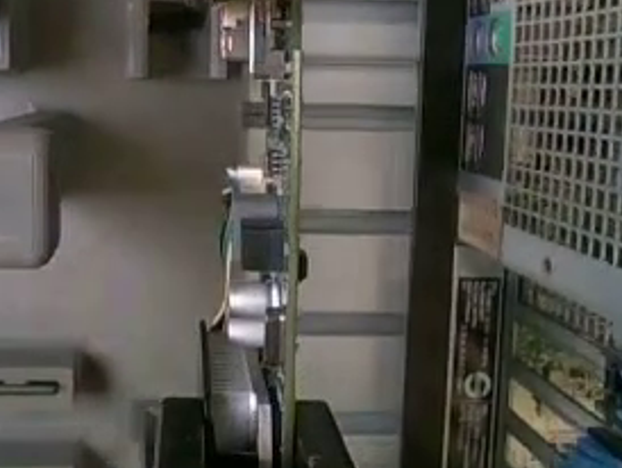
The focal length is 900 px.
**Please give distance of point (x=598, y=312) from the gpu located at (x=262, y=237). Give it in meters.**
0.117m.

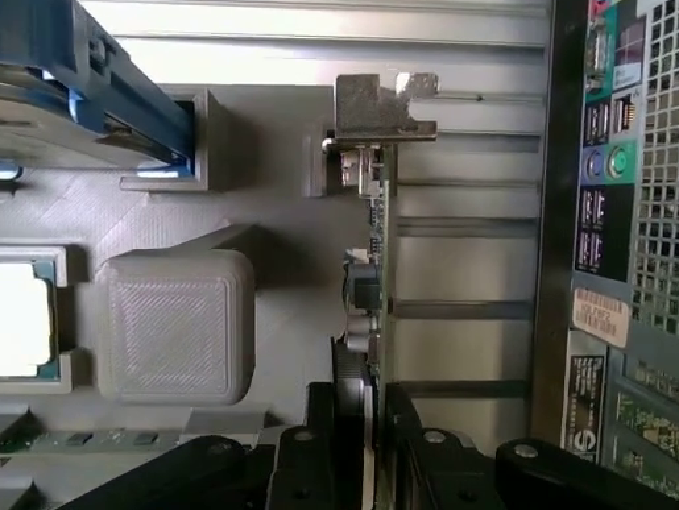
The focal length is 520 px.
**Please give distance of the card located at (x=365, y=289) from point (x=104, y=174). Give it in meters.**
0.141m.

